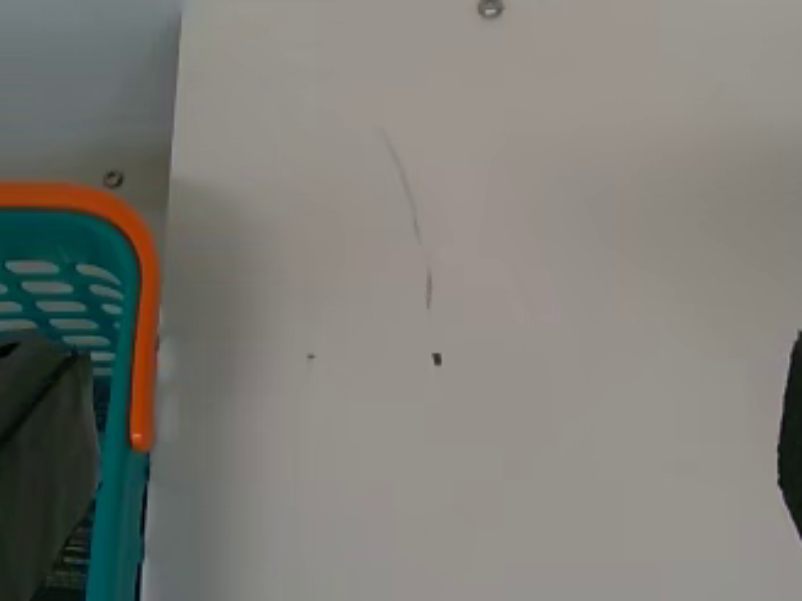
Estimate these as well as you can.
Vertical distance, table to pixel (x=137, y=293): 6.4 cm
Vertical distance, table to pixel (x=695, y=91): 0.0 cm
